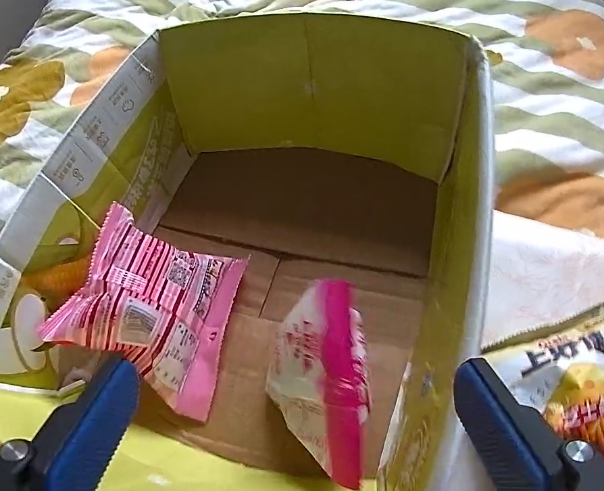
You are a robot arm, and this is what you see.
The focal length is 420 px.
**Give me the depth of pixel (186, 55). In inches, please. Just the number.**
11.6

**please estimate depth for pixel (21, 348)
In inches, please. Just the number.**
8.4

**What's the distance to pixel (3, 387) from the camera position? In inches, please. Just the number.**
7.7

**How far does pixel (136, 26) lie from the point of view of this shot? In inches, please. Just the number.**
31.3

